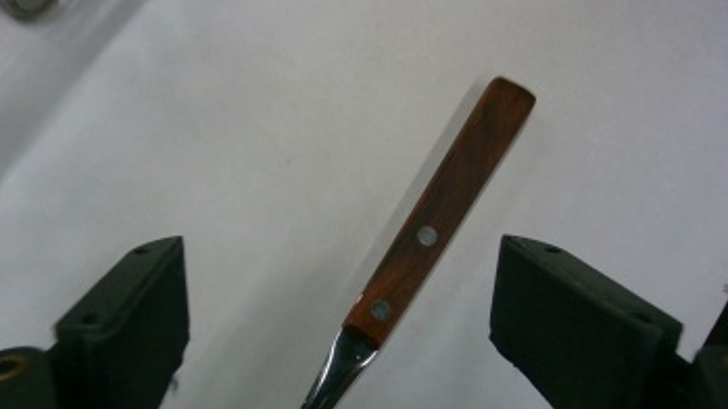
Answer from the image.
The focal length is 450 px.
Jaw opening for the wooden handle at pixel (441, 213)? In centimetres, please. roughly 1.4 cm
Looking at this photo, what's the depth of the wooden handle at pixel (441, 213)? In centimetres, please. Close to 14.1 cm.
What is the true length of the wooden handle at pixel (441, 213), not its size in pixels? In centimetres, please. 9.7 cm, roughly.
